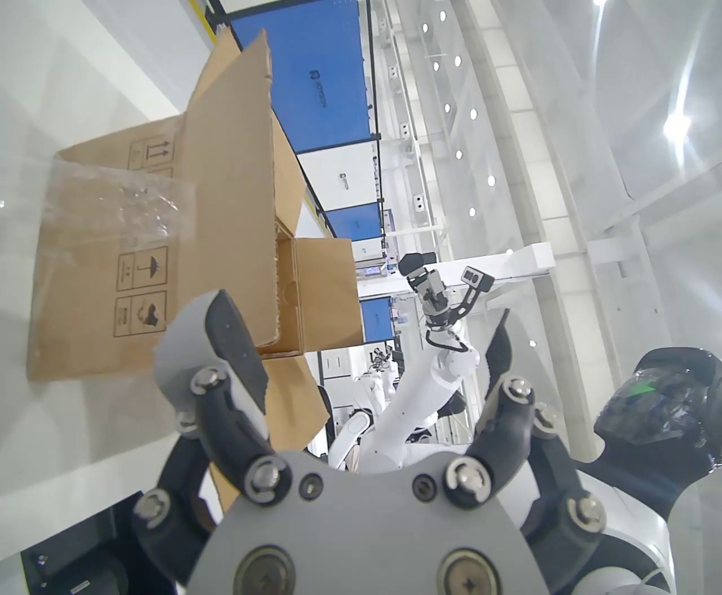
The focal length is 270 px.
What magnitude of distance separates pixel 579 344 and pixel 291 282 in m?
5.512

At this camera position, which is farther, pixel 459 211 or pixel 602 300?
pixel 459 211

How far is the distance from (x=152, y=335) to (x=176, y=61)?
1988mm

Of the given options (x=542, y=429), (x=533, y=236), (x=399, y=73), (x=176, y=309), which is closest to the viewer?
(x=542, y=429)

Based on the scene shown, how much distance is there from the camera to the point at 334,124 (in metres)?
2.782

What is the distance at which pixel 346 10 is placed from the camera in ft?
6.006

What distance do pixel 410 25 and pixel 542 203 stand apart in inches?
225.18

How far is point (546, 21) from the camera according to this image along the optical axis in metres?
3.981

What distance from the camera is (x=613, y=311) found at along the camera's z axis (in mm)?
4215

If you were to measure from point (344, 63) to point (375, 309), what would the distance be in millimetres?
4444

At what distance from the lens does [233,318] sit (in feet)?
0.344

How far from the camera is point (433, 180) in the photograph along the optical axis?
22.154 feet

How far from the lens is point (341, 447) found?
1944 millimetres

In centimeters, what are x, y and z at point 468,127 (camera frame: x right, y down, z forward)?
(222.7, -381.1, 589.7)

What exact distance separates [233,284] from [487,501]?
0.566 ft

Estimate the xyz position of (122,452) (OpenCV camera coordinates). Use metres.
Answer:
(-0.286, 0.181, 0.293)

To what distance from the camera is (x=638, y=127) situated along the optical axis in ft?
10.472

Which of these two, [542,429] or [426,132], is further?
[426,132]

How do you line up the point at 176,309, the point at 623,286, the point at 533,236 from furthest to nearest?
the point at 533,236
the point at 623,286
the point at 176,309

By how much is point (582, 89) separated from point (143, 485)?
6.057 m

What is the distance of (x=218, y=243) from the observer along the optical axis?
18.9 centimetres

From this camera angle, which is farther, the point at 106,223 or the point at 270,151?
the point at 106,223

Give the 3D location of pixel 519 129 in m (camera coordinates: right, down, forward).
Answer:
(2.752, -3.060, 4.760)
